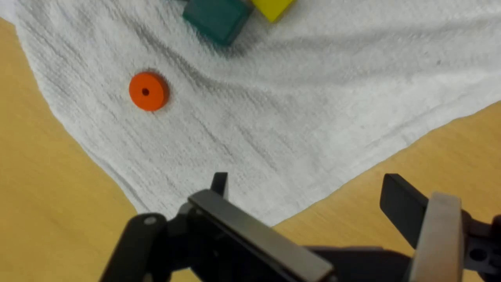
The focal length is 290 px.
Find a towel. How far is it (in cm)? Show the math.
Pixel: (298, 104)
Edges: (53, 112), (474, 112)
Size in the image = 474 - 53 = 421 px
Physical size ~ 39.8 cm
Depth = focal length * physical size / size in the image = 290 * 39.8 / 421 = 27.4 cm
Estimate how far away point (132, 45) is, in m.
0.266
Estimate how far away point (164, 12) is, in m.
0.251
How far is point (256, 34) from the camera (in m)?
0.247
